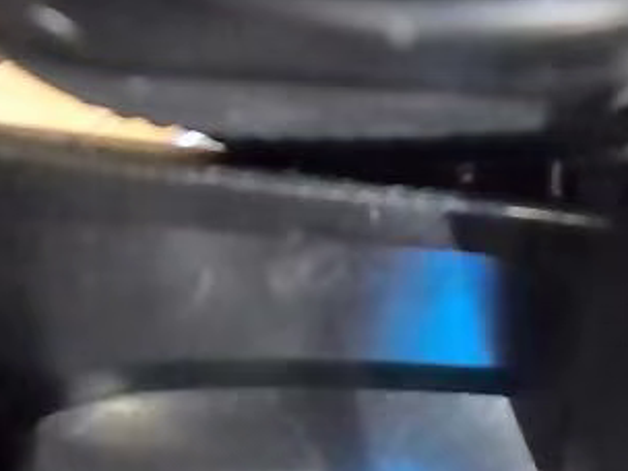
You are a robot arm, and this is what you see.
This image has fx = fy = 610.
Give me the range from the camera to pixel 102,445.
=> 10.4 cm
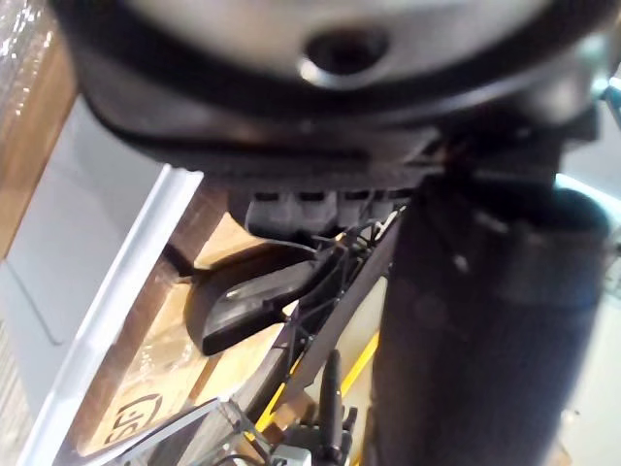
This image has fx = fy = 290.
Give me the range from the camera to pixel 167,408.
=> 47.0 cm
